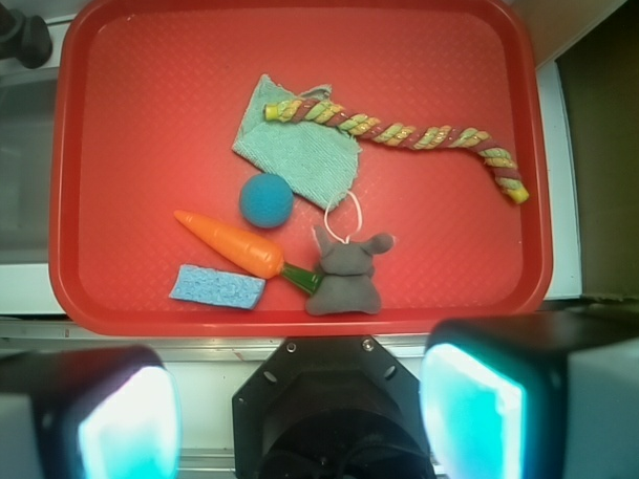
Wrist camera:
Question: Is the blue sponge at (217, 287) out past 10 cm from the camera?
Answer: yes

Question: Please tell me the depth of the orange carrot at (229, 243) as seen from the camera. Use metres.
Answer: about 0.269 m

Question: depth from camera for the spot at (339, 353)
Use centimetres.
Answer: about 26.7 cm

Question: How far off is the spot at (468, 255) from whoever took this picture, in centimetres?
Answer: about 29.3 cm

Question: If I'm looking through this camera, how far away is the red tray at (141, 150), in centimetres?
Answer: about 28.0 cm

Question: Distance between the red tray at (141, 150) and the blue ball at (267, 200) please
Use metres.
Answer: about 0.123 m

